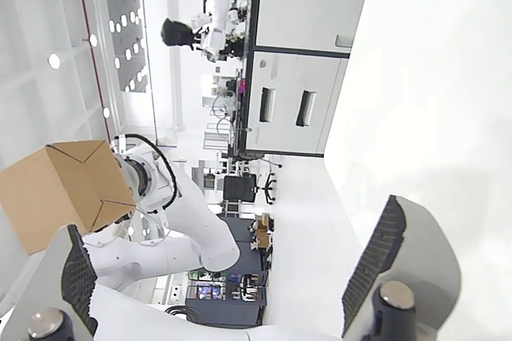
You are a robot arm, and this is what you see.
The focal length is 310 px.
[INFO] width of the cardboard at (66, 182) in scene (m): 0.079
[INFO] the cardboard at (66, 182) depth from viewpoint (m): 0.264
